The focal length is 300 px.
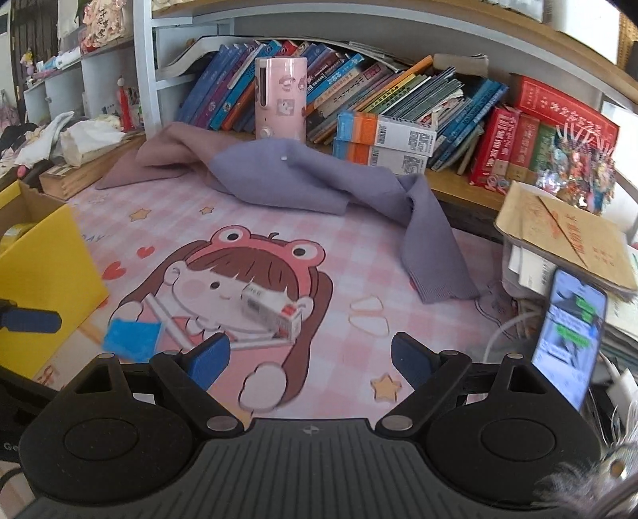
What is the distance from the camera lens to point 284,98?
1.314ft

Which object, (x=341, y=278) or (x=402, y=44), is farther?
(x=402, y=44)

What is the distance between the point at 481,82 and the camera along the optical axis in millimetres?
352

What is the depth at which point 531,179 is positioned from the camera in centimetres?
41.9

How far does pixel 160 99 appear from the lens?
0.510 metres

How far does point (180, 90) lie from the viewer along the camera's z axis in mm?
547

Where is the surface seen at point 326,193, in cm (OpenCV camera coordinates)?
(2.3, -9.8, 39.3)

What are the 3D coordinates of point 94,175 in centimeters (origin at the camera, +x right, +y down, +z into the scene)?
(-45.3, -19.3, 48.6)

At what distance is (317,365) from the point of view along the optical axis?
0.782 ft

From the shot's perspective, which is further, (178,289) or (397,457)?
(178,289)

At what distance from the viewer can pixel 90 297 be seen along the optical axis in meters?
0.252

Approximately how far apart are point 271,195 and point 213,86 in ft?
1.092

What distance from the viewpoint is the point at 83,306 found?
0.802 feet

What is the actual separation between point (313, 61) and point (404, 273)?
1.230 feet

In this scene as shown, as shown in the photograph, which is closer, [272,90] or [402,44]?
[272,90]

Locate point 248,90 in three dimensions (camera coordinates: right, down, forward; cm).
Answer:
(-11.7, -33.7, 49.0)

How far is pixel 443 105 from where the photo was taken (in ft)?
1.263

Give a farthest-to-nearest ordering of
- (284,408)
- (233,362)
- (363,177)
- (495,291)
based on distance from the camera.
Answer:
(363,177) → (495,291) → (233,362) → (284,408)

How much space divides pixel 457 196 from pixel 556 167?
0.170 metres

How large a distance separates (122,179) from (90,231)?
14.5 cm

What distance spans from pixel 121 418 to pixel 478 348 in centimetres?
28.9

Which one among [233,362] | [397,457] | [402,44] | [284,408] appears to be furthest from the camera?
[402,44]

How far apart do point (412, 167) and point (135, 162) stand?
478 millimetres
